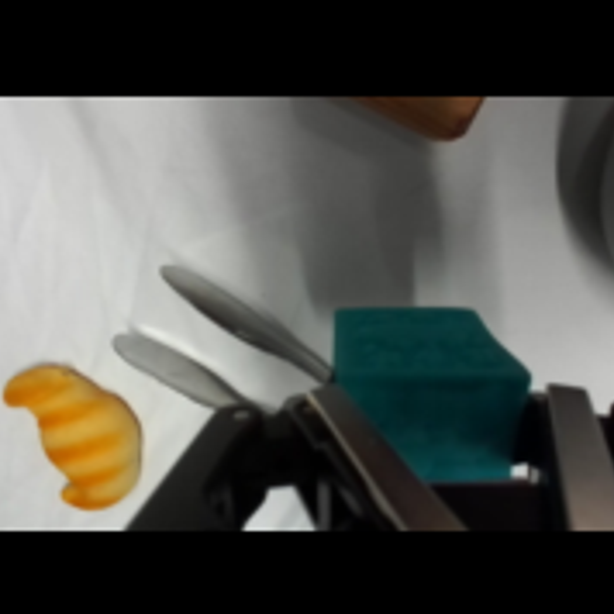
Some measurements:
Q1. How far does the camera sit from the blue cube at (429,391)?
A) 5 inches
B) 3 inches
A1. A)

Q2. What's the depth to the surface at (381,177)?
A) 41 inches
B) 9 inches
C) 24 inches
D) 15 inches
A2. B)

Q3. Is the surface at (508,129) farther from the camera than the surface at (598,336)?
A) Yes
B) No
A3. B)

Q4. Find the depth of the surface at (8,208).
A) 9 inches
B) 16 inches
C) 5 inches
A4. A)

